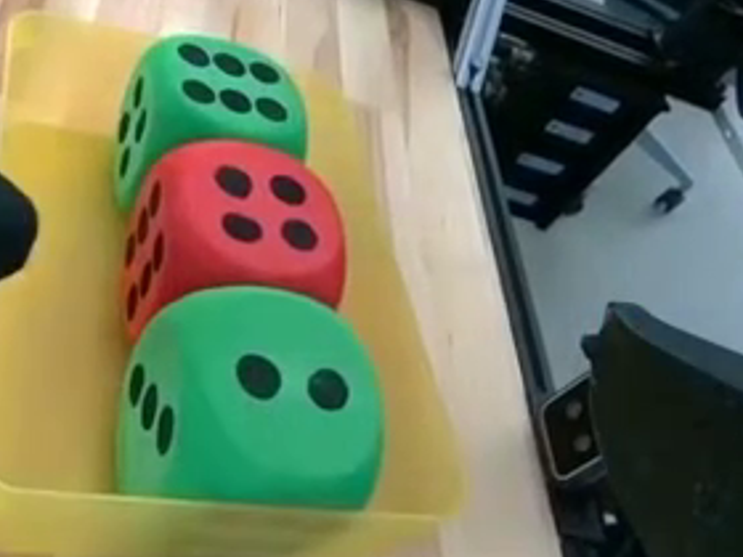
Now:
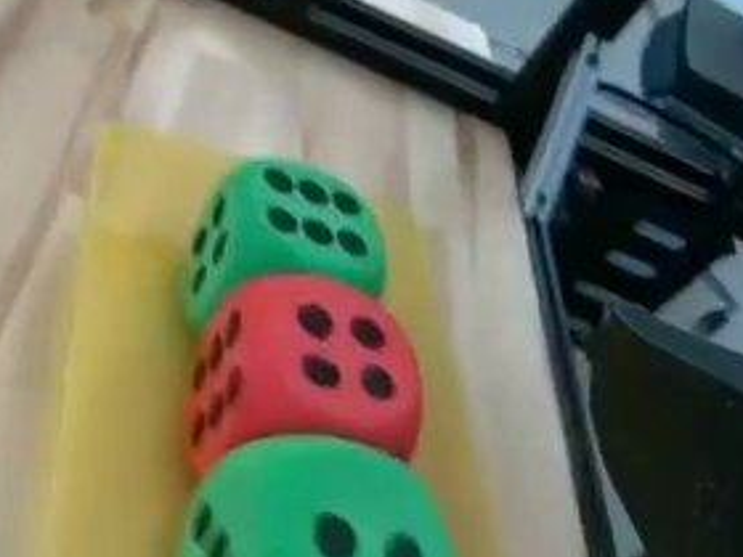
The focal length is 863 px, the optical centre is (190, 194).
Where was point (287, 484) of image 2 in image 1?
[210, 332]
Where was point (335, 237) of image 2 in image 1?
[254, 105]
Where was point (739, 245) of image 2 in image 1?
[672, 102]
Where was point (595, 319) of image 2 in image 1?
[541, 191]
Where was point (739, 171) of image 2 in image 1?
[671, 31]
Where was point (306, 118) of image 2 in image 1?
[231, 6]
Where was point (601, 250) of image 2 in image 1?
[539, 121]
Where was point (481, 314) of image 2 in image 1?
[416, 181]
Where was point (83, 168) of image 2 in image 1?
[3, 69]
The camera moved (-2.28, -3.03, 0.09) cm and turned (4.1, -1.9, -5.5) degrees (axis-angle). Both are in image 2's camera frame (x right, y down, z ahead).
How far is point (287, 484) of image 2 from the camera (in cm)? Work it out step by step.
Same point in image 1: (210, 332)
Lens distortion: small
Corrected for the turn = (210, 332) rotated by (-4.1, 1.9, 5.5) degrees = (223, 399)
Shift in y = 399 - 484 = -85 px
Pixels from centre = 399 - 194 = 205 px
Depth = (focal length · move down - pixels from centre · move ahead) / shift = (863 · (-3.03) - 205 · 0.09) / (-85) = (-2614.89 - 18.45) / (-85) = -2633.34 / (-85) = 31.0 cm
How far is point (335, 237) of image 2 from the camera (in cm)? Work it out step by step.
Same point in image 1: (254, 105)
Lens distortion: small
Corrected for the turn = (254, 105) rotated by (-4.1, 1.9, 5.5) degrees = (288, 175)
Shift in y = 175 - 237 = -62 px
Pixels from centre = 175 - 194 = -19 px
Depth = (focal length · move down - pixels from centre · move ahead) / shift = (863 · (-3.03) - (-19) · 0.09) / (-62) = (-2614.89 - (-1.71)) / (-62) = -2613.18 / (-62) = 42.1 cm
